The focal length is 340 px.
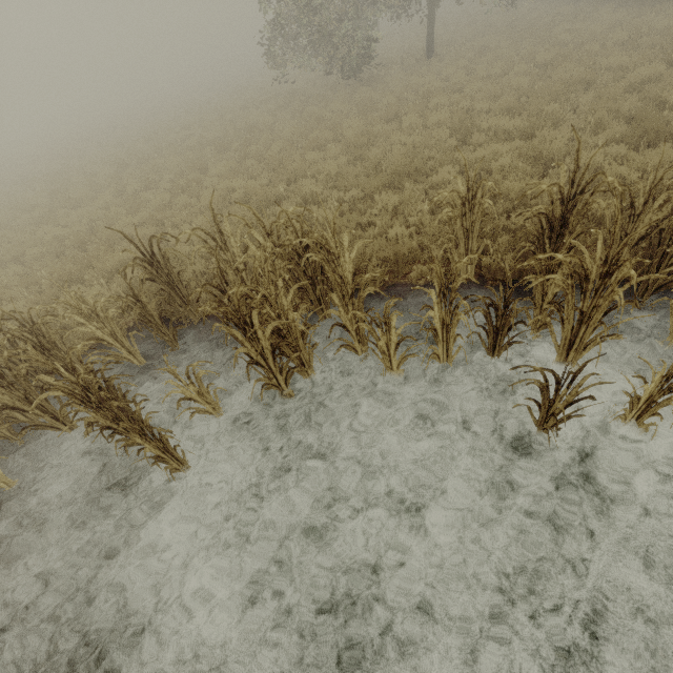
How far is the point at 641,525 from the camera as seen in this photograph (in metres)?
2.97

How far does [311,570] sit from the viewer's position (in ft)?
10.8

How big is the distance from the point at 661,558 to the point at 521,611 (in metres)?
1.26

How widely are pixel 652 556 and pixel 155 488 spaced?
514 centimetres

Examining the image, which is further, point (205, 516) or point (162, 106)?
point (162, 106)

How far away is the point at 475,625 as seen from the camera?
2791 millimetres

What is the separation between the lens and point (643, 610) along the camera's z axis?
2.64 metres

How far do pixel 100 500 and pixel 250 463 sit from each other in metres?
2.00

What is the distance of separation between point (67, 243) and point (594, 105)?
1440 centimetres

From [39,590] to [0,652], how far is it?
50cm

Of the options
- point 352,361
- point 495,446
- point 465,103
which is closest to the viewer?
point 495,446

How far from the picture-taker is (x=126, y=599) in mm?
3453

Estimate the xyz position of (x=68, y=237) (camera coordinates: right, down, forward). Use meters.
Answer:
(-8.42, -3.13, 10.59)

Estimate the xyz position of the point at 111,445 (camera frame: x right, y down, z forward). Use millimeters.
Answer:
(-3240, 1570, 4855)

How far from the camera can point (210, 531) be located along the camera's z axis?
3.74 meters

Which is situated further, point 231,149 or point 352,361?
point 231,149

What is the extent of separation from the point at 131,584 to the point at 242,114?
2160 cm

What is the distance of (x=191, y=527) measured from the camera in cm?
382

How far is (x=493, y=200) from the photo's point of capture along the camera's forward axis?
6445mm

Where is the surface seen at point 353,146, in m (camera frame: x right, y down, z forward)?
(0.52, -5.74, 10.18)

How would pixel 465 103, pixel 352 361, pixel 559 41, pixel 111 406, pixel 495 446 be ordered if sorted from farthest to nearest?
1. pixel 559 41
2. pixel 465 103
3. pixel 352 361
4. pixel 111 406
5. pixel 495 446

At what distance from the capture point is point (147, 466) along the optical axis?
450 cm

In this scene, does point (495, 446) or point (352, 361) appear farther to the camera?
point (352, 361)
